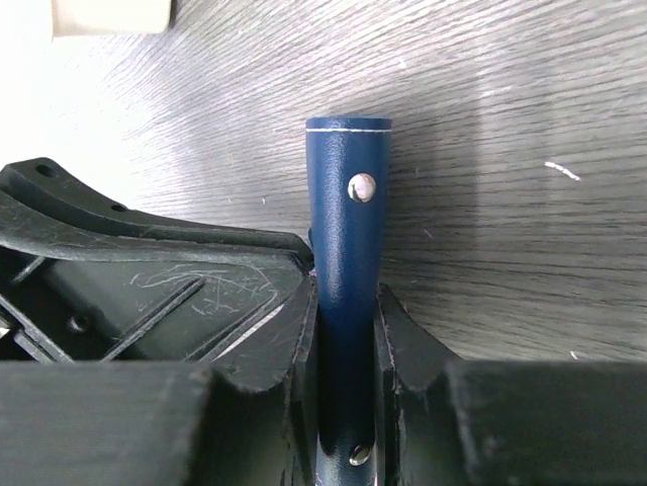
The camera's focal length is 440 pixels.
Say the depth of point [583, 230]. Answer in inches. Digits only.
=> 4.2
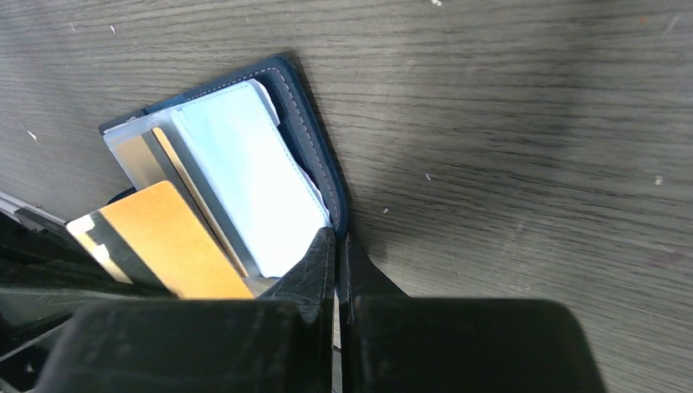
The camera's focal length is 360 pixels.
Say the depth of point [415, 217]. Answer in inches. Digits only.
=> 5.0
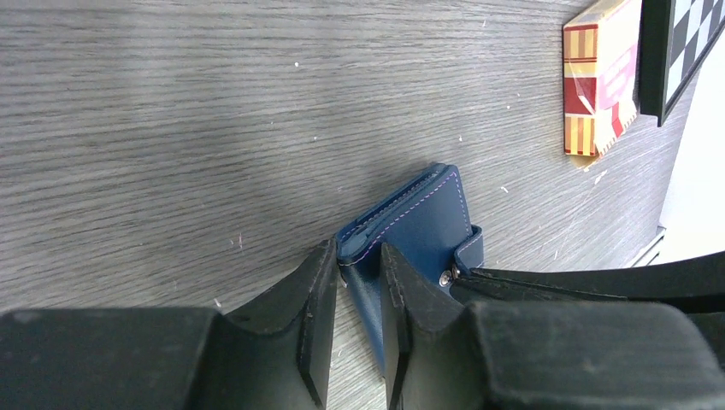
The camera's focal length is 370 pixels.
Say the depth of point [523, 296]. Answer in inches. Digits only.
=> 5.8
